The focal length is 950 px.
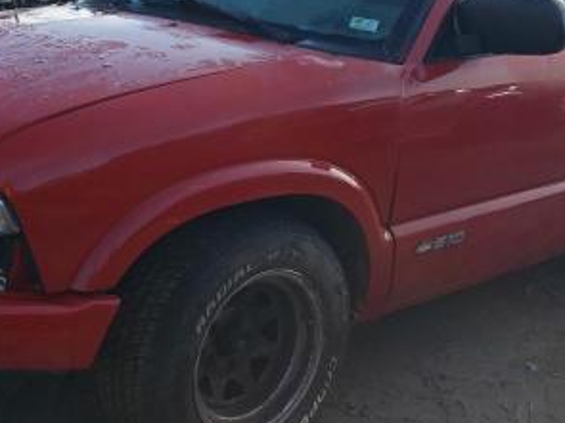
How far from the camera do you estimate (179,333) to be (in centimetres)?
240

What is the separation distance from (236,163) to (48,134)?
0.49 metres

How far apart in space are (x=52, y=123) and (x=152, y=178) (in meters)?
0.27

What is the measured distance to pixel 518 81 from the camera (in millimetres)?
3152

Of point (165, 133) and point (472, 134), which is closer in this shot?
point (165, 133)

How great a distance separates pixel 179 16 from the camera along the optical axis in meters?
3.22

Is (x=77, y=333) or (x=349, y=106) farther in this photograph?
(x=349, y=106)

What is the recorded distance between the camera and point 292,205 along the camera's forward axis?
274 centimetres

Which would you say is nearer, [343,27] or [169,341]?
[169,341]

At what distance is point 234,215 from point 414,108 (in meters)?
0.67

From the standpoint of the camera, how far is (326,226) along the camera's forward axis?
2873mm

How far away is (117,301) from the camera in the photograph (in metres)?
2.30

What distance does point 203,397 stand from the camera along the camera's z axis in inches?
106

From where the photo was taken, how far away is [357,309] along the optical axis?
3.02 meters

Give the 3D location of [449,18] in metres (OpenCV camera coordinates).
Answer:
(0.52, -0.60, 2.95)

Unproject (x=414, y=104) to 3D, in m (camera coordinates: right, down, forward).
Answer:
(0.39, -0.32, 2.85)

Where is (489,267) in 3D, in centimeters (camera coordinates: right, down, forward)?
(72, 19, 337)

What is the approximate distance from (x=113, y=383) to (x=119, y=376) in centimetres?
4

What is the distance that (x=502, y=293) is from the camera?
4192mm

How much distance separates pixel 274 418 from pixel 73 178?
1.02 m

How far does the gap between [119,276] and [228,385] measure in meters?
0.62
